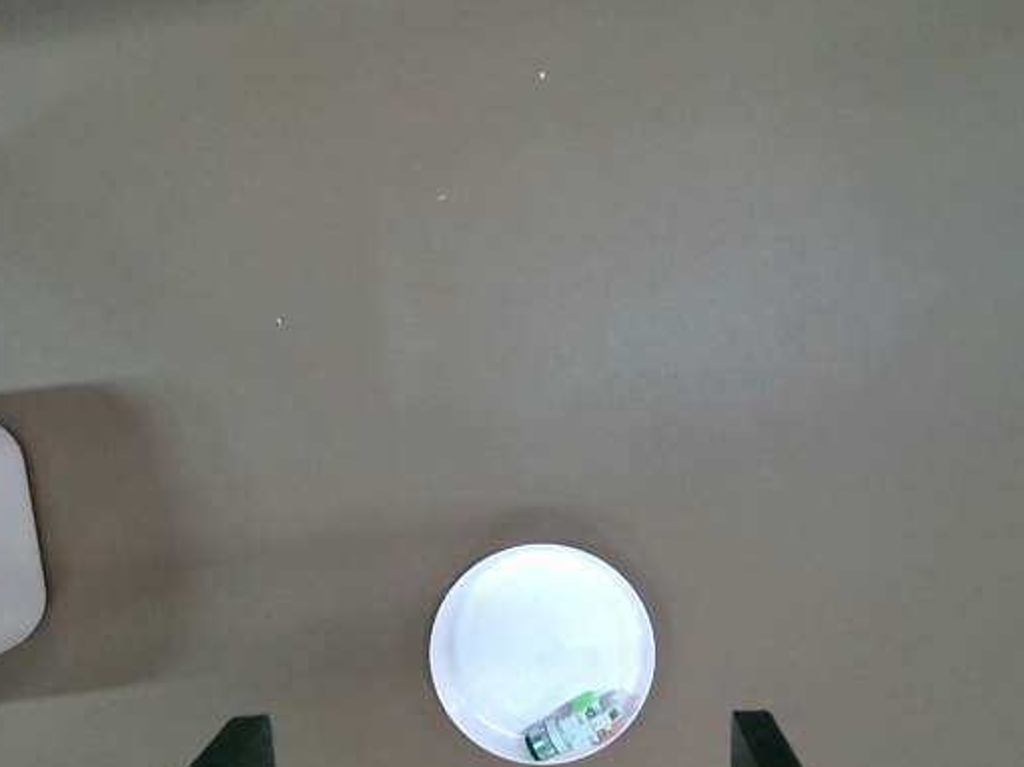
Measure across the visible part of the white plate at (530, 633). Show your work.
Physical size ~ 18.4 cm
Edges: (433, 684), (646, 613)
Apparent size = sqrt((646 - 433)**2 + (684 - 613)**2) = 225 px
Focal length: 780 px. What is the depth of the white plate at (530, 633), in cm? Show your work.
Distance = focal length * physical size / apparent size = 780 * 18.4 / 225 = 63.8 cm
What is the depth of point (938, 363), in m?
0.64
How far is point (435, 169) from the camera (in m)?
0.63
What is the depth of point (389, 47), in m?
0.63
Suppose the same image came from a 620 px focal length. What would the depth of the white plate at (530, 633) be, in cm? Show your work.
Distance = focal length * physical size / apparent size = 620 * 18.4 / 225 = 50.7 cm
